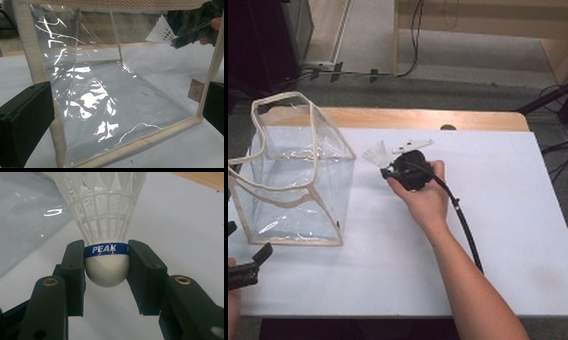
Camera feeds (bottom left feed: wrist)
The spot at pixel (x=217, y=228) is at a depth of 0.204 m.
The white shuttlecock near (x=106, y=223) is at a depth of 0.100 m.
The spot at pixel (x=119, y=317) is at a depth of 0.151 m.
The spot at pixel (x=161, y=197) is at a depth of 0.226 m.
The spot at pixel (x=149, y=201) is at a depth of 0.223 m.
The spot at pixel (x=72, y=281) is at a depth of 0.076 m.
